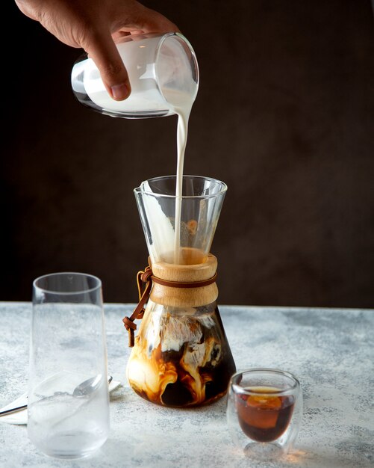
The vector from the chemex coffee maker seen at (179, 297) to the tall empty drinking glass seen at (68, 367) has a length of 13.9 centimeters.
Width-wise, the tall empty drinking glass seen at (68, 367) comes in at 6.3 centimeters.
The larger object between the chemex coffee maker seen at (179, 297) and the glass rim seen at (184, 196) turns out to be the chemex coffee maker.
End to end, the tall empty drinking glass seen at (68, 367) spans about 15.2 centimeters.
